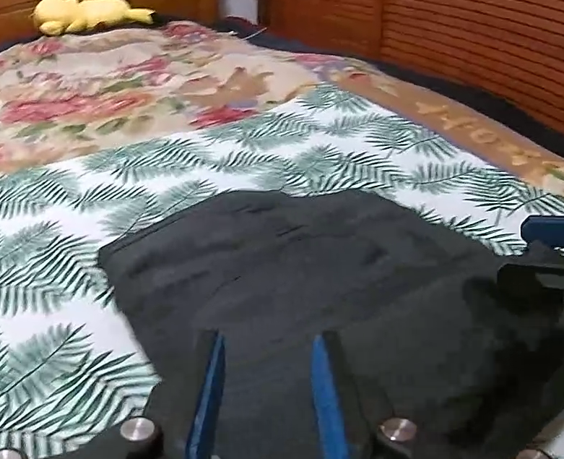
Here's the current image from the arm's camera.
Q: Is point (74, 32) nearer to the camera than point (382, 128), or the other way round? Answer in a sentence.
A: Depth-wise, of point (382, 128) and point (74, 32), the nearer is point (382, 128).
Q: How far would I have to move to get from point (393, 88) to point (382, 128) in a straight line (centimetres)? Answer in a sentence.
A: Point (393, 88) and point (382, 128) sit about 17.0 centimetres from each other.
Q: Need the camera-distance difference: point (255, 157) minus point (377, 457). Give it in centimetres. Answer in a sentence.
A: Point (255, 157) is farther from the camera than point (377, 457) by 57.5 centimetres.
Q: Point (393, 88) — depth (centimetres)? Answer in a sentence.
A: Point (393, 88) lies at roughly 81.3 centimetres from the camera.
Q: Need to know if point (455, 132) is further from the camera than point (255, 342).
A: yes
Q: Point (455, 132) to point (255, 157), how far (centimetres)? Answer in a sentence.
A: distance from point (455, 132) to point (255, 157) is roughly 32.1 centimetres
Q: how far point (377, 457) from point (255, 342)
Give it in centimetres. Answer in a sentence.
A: A string stretched from point (377, 457) to point (255, 342) would measure 20.2 centimetres.
